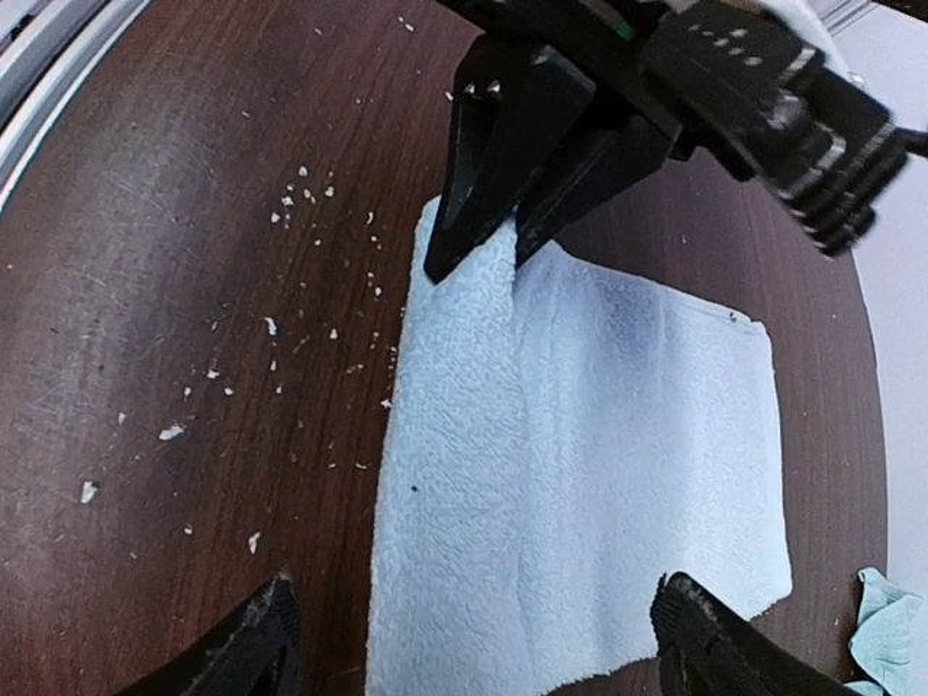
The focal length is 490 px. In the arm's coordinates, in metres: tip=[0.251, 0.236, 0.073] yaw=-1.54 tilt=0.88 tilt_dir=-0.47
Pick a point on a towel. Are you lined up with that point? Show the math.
Towel: pixel (582, 448)
Spot straight below the gripper: (431, 591)
Gap right in the image ≈ 0.081 m
Gap up in the image ≈ 0.044 m
Image right, in the arm's axes = (cos(yaw), sin(yaw)) = (cos(-1.54), sin(-1.54)) = (0.031, -1.000)
Image up, in the arm's axes = (-sin(yaw), cos(yaw)) = (1.000, 0.031)
Move = gap right × image right + gap up × image up = 0.081 × (0.031, -1.000) + 0.044 × (1.000, 0.031) = (0.047, -0.080) m
Goal = tip + move = (0.251, 0.236) + (0.047, -0.080) = (0.298, 0.156) m
Length of the move = √(0.047² + (-0.080)²) = 0.093 m
Lined up (within 0.02 m)? 0.093 ≥ 0.02, so no
